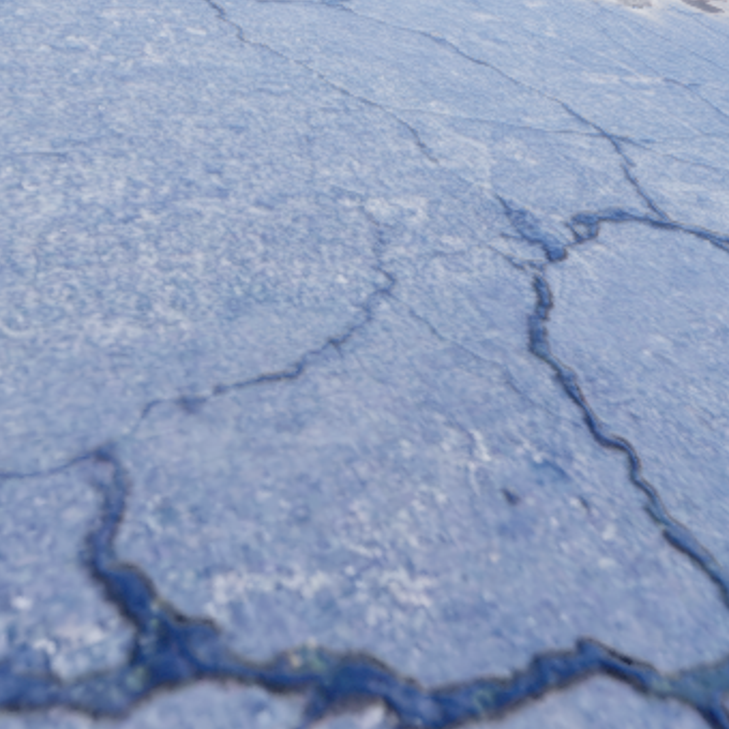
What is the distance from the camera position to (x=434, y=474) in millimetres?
793

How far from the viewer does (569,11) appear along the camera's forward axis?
271 cm

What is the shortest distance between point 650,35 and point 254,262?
251 cm

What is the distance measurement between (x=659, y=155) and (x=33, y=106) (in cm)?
145

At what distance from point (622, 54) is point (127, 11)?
5.61 feet

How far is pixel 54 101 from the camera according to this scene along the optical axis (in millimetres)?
1227

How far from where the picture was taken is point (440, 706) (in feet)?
1.98

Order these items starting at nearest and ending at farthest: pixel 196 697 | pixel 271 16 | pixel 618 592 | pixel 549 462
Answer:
pixel 196 697 < pixel 618 592 < pixel 549 462 < pixel 271 16

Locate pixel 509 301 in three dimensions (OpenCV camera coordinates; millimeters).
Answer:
(235, -102, 1090)

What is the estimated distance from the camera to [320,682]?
0.60m

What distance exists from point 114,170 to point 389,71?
89 centimetres

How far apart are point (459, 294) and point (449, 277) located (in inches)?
1.7

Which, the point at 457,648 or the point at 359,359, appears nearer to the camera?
the point at 457,648

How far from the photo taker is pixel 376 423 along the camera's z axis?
0.83 meters

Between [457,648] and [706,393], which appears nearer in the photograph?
[457,648]

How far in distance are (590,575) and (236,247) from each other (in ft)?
2.17

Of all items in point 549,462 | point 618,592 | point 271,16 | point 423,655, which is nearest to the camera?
point 423,655

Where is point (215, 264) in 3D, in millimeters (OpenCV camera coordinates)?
(-211, -144, 989)

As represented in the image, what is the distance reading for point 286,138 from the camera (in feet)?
4.35

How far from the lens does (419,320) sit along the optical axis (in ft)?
3.28

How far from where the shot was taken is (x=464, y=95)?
1728 millimetres

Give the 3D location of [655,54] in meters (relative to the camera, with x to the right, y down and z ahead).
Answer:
(1.10, -1.17, 2.53)

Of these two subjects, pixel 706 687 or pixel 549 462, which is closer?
pixel 706 687
